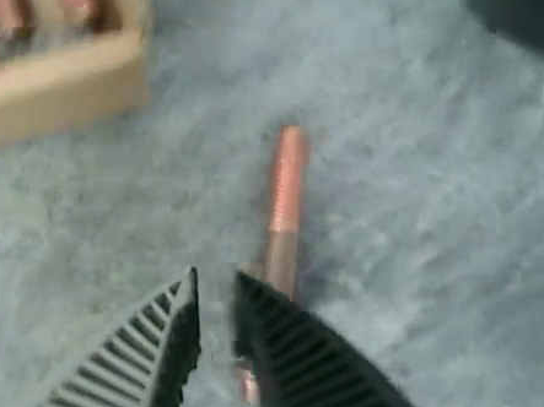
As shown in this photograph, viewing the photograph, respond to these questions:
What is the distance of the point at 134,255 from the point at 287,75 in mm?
69

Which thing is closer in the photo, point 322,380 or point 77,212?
point 322,380

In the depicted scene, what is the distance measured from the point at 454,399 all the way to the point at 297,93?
10.4cm

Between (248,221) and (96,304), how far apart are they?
4.8cm

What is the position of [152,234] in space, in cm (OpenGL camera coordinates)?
(-3.4, -0.9, -15.5)

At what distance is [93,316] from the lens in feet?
0.491

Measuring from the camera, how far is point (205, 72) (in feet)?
0.535

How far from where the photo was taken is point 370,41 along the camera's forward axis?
0.169m

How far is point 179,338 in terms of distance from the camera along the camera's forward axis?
0.110m

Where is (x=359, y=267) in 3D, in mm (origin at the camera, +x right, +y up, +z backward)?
(26, -19, -164)

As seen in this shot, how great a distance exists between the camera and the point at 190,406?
154 mm

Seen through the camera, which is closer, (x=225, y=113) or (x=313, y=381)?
(x=313, y=381)

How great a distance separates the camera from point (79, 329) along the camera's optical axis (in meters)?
0.148

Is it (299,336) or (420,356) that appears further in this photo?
(420,356)

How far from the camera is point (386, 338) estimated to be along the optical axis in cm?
16.5

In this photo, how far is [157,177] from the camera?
0.515 ft

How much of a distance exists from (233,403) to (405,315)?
0.057 meters

